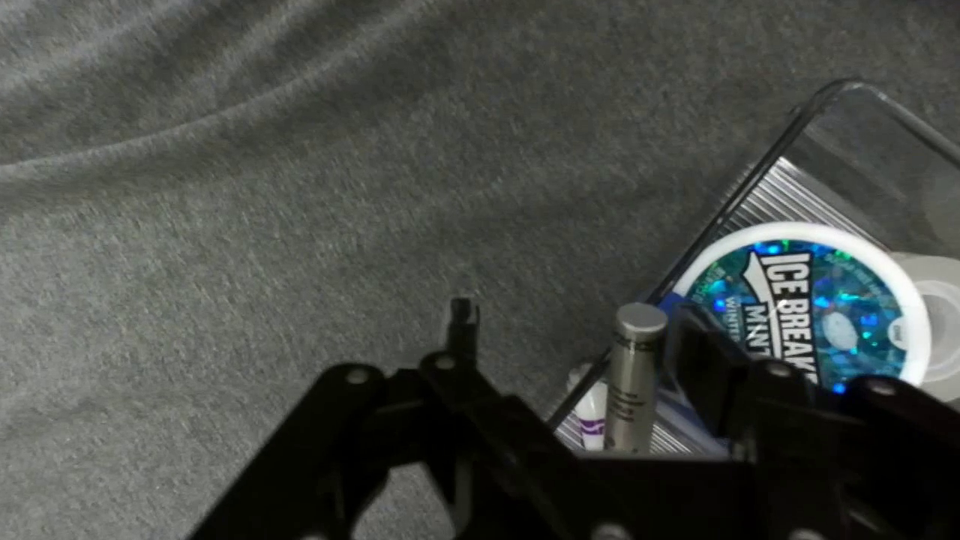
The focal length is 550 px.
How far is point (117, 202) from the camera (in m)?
0.246
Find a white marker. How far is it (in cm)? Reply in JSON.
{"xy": [590, 416], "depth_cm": 22.3}
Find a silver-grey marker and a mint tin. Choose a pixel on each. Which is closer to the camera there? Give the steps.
Silver-grey marker: at (631, 382), depth ≈ 16.3 cm
Mint tin: at (811, 307), depth ≈ 18.5 cm
Depths: 16.3 < 18.5
Closer to the camera: silver-grey marker
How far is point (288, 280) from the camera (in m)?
0.244
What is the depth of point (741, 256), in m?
0.190
